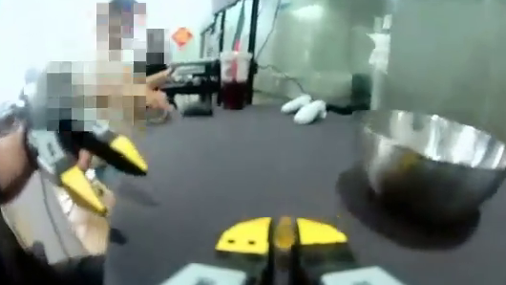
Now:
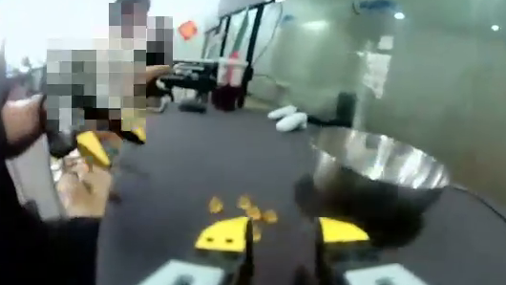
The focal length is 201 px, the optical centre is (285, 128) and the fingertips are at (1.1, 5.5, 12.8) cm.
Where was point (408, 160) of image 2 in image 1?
[460, 140]
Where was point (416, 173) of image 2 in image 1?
[474, 154]
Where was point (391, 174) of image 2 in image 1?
[447, 157]
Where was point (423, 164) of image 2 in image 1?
[478, 144]
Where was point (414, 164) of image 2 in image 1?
[469, 144]
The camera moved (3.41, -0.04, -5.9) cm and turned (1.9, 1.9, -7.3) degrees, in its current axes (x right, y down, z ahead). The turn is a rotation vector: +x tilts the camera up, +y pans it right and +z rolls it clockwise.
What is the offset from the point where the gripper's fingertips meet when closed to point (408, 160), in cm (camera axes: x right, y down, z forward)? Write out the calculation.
Same point in image 1: (460, 140)
Lens distortion: too large to triangulate
Depth by eye ~ 27.5 cm
Right of the camera ~ 19.5 cm
Down from the camera ~ 5.1 cm
Offset = (right, down, depth) - fingertips = (19.5, 5.1, 27.5) - (1.1, 5.5, 12.8) = (18.4, -0.4, 14.7) cm
Would closing now pinch that exact spot? no
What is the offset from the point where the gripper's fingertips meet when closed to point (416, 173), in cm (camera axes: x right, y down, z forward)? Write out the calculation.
Same point in image 1: (474, 154)
Lens distortion: too large to triangulate
Depth by eye ~ 24.7 cm
Right of the camera ~ 19.4 cm
Down from the camera ~ 6.7 cm
Offset = (right, down, depth) - fingertips = (19.4, 6.7, 24.7) - (1.1, 5.5, 12.8) = (18.3, 1.2, 11.9) cm
Would closing now pinch that exact spot? no
